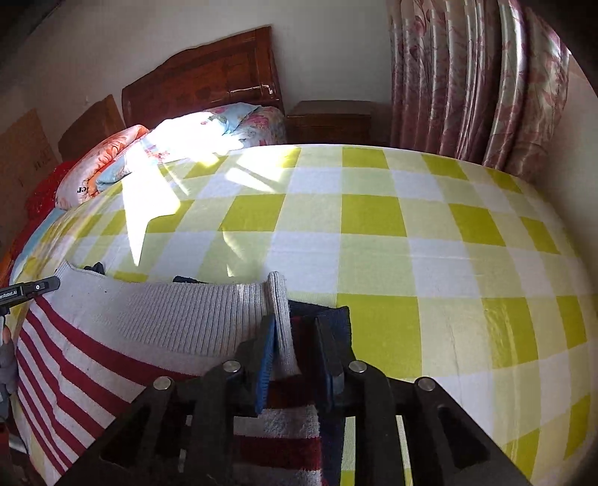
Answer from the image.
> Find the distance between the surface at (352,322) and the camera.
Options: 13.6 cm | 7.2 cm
13.6 cm
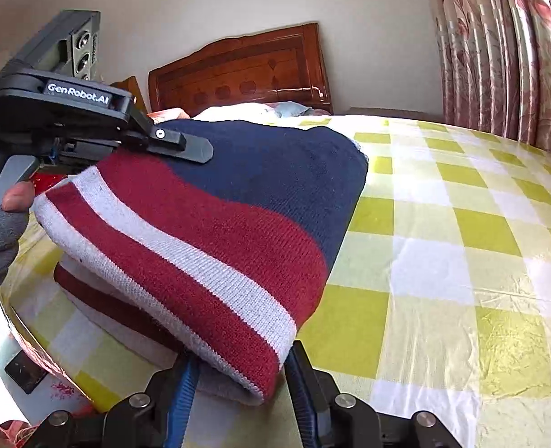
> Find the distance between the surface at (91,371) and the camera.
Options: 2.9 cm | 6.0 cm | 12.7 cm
12.7 cm
